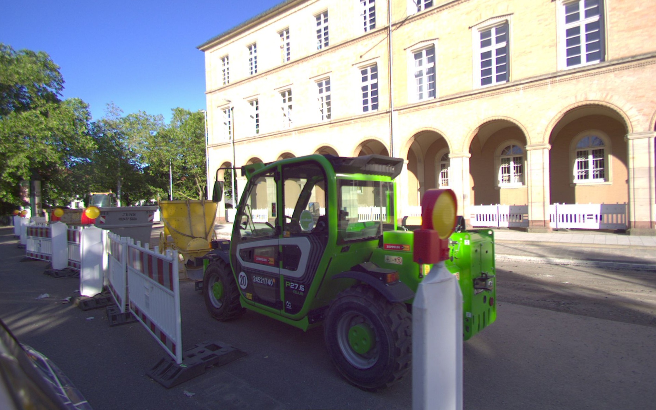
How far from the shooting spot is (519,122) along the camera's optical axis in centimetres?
1373

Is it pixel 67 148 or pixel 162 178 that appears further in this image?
pixel 162 178

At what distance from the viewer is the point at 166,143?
43.8 meters

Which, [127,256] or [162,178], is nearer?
[127,256]

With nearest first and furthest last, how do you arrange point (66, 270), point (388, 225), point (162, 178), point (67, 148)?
point (388, 225) → point (66, 270) → point (67, 148) → point (162, 178)

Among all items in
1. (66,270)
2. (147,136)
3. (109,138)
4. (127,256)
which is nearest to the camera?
(66,270)

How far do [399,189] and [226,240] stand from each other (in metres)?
2.38

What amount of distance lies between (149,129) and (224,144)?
64.4 ft

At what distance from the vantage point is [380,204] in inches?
132

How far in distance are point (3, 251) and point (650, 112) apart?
23.7 m

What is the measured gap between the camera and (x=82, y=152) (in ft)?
101

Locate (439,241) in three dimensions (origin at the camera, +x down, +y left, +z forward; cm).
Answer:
(30, -95, 279)

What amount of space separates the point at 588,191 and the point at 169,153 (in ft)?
134

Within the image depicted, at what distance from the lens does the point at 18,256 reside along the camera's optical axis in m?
11.7

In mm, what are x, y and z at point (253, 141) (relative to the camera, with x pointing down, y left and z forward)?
(-4218, 4851, 23678)

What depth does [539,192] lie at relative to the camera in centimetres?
1336

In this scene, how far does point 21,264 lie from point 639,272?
15.9 meters

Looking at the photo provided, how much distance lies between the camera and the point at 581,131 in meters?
15.0

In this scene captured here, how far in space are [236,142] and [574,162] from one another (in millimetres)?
20072

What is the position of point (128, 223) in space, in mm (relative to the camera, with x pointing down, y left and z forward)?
(657, 6809, 11967)

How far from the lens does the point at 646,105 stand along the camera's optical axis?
1133cm

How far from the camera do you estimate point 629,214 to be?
1230cm
